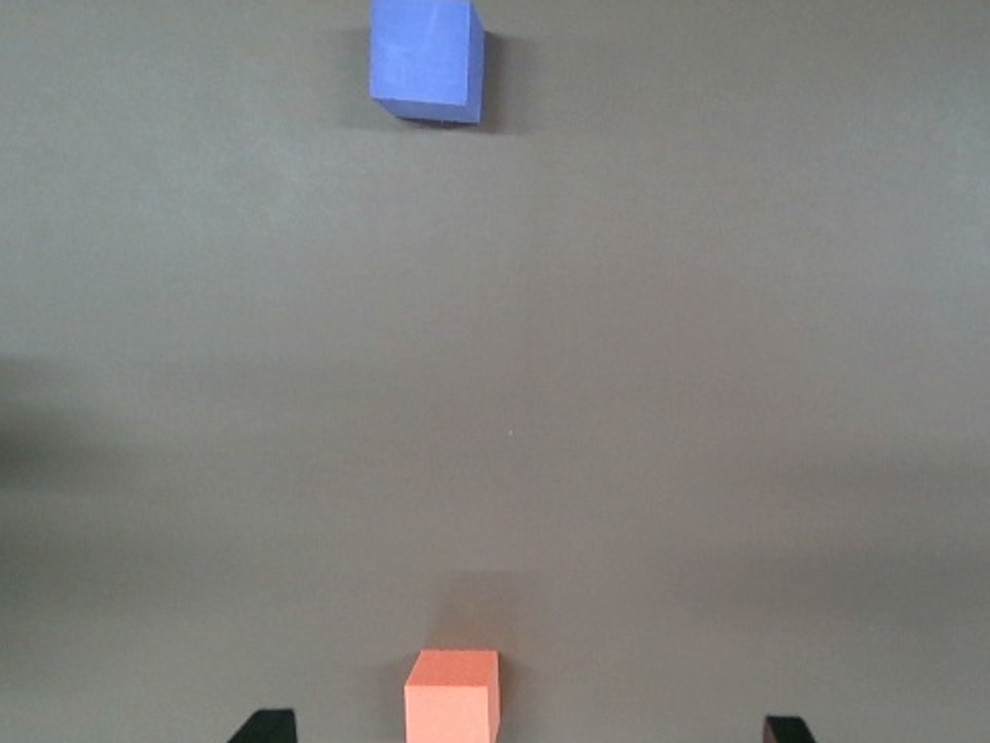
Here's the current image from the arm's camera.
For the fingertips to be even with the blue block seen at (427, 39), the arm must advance 345 millimetres.
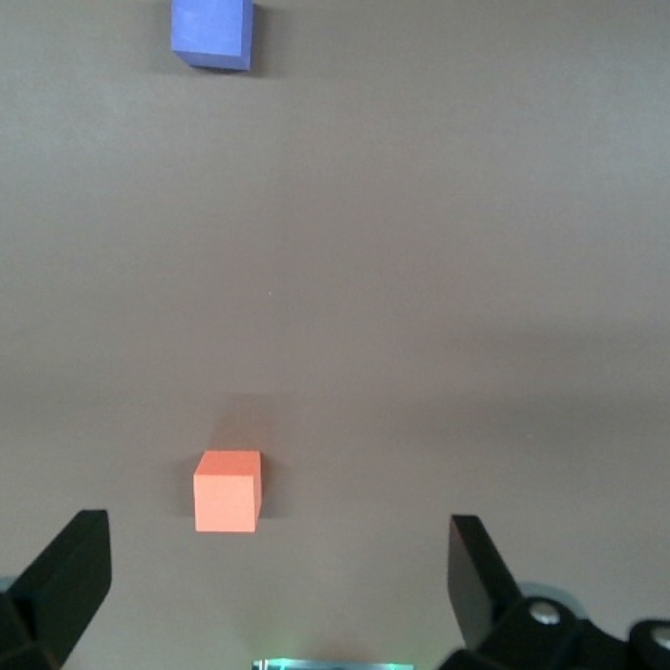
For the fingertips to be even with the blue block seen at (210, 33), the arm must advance 355 millimetres.
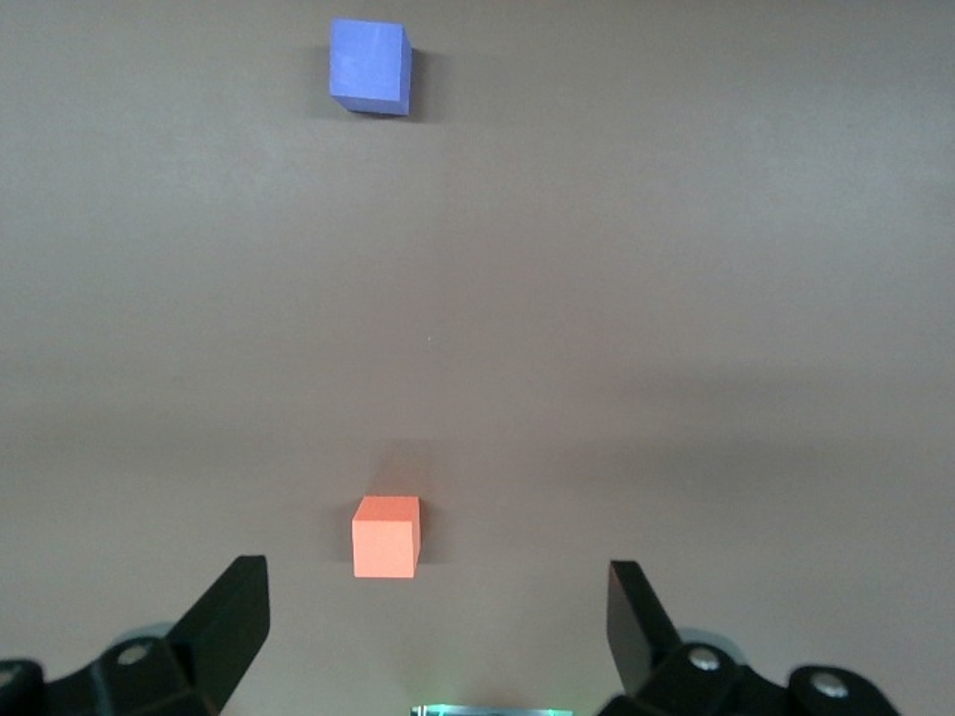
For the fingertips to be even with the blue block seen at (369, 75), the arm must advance 355 millimetres.
